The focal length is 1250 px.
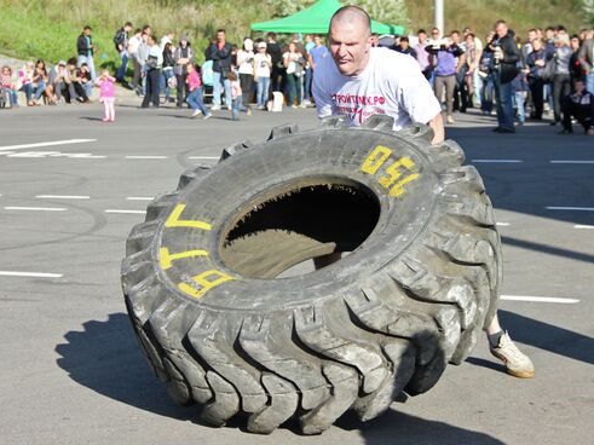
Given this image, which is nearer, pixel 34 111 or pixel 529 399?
pixel 529 399

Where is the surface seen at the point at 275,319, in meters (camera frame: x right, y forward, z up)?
(-0.09, 5.25, -0.41)

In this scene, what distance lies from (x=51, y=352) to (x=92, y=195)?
787 centimetres

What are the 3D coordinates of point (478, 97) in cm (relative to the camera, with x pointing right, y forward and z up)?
(469, 3221, 324)

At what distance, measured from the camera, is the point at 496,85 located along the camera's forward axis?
22.7 m

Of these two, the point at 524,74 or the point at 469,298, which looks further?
the point at 524,74

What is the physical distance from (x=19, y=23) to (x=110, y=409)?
4089 cm

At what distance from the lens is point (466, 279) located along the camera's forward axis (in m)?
5.45

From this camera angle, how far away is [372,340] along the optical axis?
522 centimetres

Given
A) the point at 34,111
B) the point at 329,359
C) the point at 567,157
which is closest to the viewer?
the point at 329,359

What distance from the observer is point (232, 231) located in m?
6.75

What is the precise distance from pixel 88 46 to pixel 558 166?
24.3 metres

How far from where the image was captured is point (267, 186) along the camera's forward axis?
6494 millimetres

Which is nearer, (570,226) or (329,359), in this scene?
(329,359)

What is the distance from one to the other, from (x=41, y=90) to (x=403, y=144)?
1271 inches

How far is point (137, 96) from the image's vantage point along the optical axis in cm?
3895

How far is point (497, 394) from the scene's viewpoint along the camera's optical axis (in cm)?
612

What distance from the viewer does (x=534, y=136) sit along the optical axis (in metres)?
22.1

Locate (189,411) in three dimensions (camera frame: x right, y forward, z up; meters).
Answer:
(-0.51, 5.97, -0.90)

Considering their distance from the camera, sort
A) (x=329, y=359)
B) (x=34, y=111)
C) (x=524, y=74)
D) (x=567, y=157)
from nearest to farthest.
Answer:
1. (x=329, y=359)
2. (x=567, y=157)
3. (x=524, y=74)
4. (x=34, y=111)

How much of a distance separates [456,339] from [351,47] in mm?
1957

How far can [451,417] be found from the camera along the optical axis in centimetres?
572

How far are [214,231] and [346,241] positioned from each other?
106 cm
